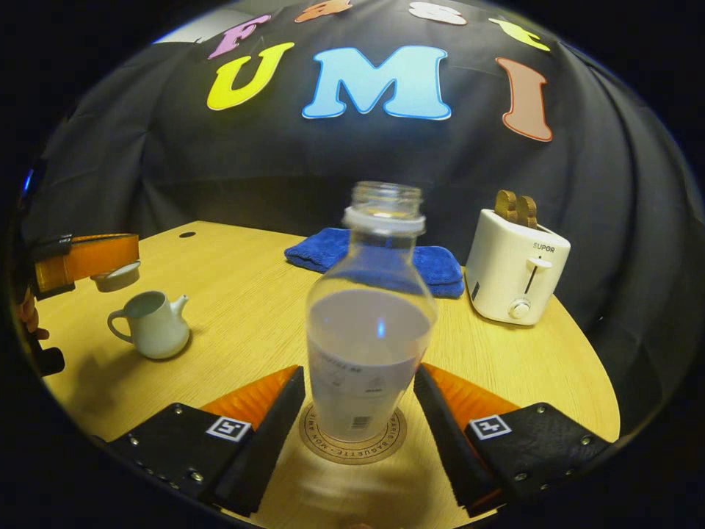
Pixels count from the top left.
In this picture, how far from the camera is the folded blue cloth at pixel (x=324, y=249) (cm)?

Depth: 44.0 cm.

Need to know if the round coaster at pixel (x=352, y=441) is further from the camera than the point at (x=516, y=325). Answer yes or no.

No.

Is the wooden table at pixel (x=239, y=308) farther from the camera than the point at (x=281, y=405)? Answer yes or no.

Yes.

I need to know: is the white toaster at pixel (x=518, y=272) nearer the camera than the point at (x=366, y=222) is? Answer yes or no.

No.

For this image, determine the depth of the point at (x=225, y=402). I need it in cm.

Roughly 8.4 cm from the viewpoint.

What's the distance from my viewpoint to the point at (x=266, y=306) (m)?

It's roughly 0.316 m from the lens.

